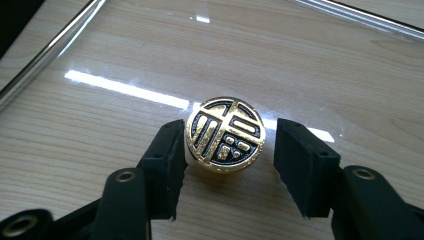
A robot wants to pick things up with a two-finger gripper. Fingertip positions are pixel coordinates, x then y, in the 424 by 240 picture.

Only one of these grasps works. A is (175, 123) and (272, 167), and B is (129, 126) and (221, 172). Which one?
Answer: A

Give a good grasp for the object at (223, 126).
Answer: [[170, 132], [279, 153]]

